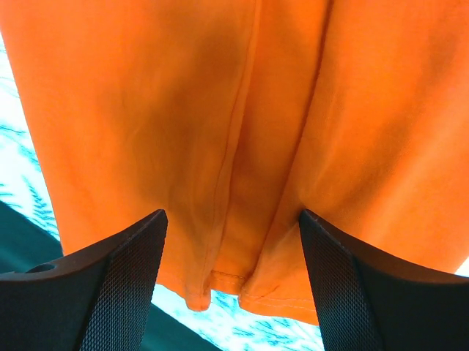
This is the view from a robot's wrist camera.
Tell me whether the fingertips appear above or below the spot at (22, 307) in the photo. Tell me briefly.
The fingertips appear above the spot at (22, 307) in the photo.

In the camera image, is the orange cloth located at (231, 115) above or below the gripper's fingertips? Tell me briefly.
The orange cloth located at (231, 115) appears above the gripper's fingertips in the camera image.

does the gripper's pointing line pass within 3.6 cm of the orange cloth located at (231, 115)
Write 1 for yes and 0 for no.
0

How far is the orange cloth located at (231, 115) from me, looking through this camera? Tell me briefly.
12.6 cm or so.

